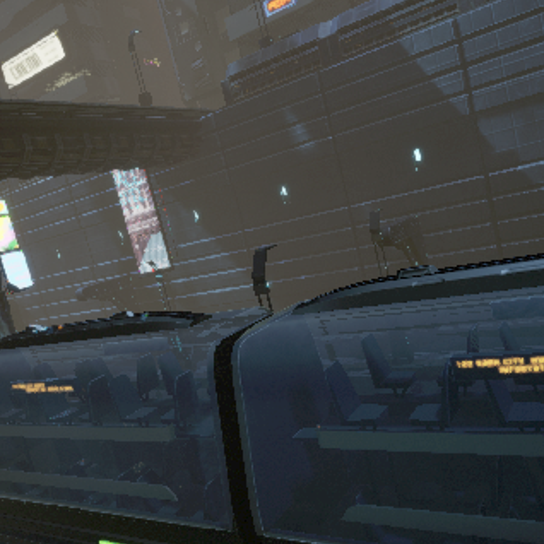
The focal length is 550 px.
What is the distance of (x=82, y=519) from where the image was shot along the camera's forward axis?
974 centimetres

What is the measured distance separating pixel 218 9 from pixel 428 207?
2624cm

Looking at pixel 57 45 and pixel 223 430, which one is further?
pixel 57 45

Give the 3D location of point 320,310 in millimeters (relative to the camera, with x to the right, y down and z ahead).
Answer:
(670, 529, 7420)

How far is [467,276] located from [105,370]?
8275 mm

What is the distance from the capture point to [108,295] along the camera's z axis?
1249 inches

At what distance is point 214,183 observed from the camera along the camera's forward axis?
28.3 metres

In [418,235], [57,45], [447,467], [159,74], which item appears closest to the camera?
[447,467]

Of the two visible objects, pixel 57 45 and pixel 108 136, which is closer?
pixel 108 136

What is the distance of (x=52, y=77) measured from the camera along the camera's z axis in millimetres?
51072

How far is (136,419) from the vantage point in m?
9.16

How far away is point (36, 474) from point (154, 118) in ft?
64.0

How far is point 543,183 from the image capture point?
66.8 feet

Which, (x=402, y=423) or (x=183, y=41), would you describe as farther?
(x=183, y=41)

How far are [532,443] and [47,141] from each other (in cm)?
1974

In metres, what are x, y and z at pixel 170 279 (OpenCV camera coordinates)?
(-5.80, 0.47, 31.51)

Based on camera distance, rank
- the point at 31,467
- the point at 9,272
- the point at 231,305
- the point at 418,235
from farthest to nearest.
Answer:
the point at 231,305, the point at 418,235, the point at 9,272, the point at 31,467

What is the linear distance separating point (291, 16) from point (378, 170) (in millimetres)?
16349

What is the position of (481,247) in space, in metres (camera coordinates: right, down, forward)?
(8.51, -0.99, 22.04)

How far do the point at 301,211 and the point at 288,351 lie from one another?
18186 mm

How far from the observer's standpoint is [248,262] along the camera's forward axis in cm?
2826

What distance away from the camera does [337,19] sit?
78.7 feet

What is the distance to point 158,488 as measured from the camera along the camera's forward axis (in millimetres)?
8742
